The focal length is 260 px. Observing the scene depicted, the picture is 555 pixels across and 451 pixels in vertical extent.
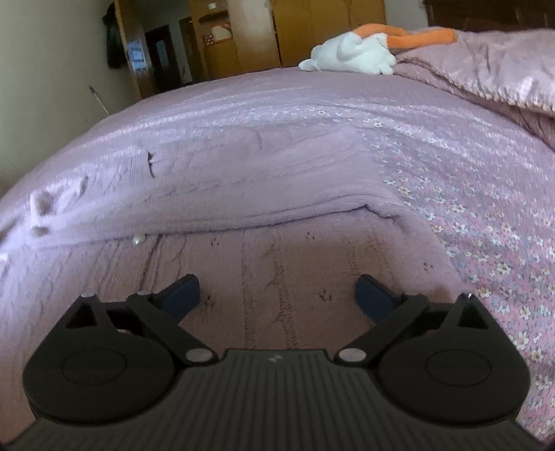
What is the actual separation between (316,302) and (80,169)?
0.542 meters

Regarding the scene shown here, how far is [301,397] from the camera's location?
0.043m

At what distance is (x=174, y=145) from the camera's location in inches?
15.84

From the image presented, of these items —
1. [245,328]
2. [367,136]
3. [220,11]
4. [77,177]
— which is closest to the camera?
[245,328]

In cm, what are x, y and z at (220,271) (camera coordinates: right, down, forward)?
(-3.8, 3.5, 16.8)

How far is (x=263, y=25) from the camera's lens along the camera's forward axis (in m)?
2.105

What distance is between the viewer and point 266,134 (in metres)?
0.350

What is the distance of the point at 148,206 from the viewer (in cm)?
25.0

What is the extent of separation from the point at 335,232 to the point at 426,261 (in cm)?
6.8

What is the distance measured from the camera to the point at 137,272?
17.3cm

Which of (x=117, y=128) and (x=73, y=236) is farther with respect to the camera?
(x=117, y=128)

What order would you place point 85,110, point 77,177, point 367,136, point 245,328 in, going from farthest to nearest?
point 85,110
point 77,177
point 367,136
point 245,328

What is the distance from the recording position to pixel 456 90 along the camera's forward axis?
50.6 cm

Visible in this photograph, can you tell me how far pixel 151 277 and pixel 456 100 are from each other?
2.268 ft

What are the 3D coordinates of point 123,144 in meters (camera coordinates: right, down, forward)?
(-0.347, -0.167, 0.497)

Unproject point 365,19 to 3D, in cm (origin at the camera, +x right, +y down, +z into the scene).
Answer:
(95.1, -213.0, 203.7)

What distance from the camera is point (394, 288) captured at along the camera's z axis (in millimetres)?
136

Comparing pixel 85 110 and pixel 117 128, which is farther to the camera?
pixel 85 110

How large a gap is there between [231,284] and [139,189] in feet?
0.683

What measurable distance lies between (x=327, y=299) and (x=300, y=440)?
0.111 metres

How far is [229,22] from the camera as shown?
2.159m

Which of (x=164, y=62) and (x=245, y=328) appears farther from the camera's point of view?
(x=164, y=62)

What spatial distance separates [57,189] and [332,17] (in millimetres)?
2819
